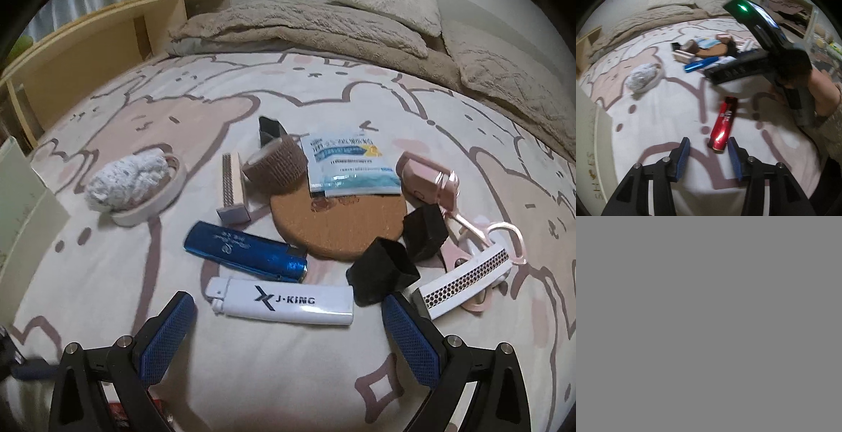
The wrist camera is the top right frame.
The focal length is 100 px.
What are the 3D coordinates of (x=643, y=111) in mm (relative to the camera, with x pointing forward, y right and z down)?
(148, -109, -3)

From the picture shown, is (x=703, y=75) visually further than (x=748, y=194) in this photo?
Yes

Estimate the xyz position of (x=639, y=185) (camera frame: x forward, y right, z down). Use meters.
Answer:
(0.045, -0.047, 0.049)

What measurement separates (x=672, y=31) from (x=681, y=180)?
1.796ft

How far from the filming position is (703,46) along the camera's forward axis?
0.736 feet

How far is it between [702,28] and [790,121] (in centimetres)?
48.3

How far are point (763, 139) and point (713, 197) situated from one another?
0.099 meters

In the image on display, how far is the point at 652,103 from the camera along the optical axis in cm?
15.6

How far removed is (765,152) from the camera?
0.113 m

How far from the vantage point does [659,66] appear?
0.191 m

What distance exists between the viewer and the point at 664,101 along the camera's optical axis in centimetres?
15.8

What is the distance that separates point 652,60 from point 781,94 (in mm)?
316

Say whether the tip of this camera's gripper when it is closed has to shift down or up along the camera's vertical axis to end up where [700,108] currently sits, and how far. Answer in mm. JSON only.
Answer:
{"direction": "up", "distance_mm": 43}

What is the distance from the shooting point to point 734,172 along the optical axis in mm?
104

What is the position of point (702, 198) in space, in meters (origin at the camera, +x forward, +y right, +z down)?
(0.088, -0.006, 0.098)

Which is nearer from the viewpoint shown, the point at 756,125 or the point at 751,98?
the point at 756,125

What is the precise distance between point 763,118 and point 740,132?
44 mm

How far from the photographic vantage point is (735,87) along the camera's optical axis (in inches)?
6.60

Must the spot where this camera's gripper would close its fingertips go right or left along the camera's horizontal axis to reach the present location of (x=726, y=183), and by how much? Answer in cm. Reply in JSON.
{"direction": "right", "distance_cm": 2.2}

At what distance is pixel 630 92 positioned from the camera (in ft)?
0.569

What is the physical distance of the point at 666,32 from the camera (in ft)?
1.132

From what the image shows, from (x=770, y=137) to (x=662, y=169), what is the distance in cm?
13.8

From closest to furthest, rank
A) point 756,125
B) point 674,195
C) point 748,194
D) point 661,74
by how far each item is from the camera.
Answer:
point 748,194 < point 674,195 < point 756,125 < point 661,74

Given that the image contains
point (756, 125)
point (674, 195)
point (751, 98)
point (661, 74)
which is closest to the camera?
point (674, 195)

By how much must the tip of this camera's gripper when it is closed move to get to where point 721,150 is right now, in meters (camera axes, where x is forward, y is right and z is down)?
(-0.012, 0.017, 0.011)

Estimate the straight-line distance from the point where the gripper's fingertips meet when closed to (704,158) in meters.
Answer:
0.025

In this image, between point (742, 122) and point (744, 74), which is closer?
point (744, 74)
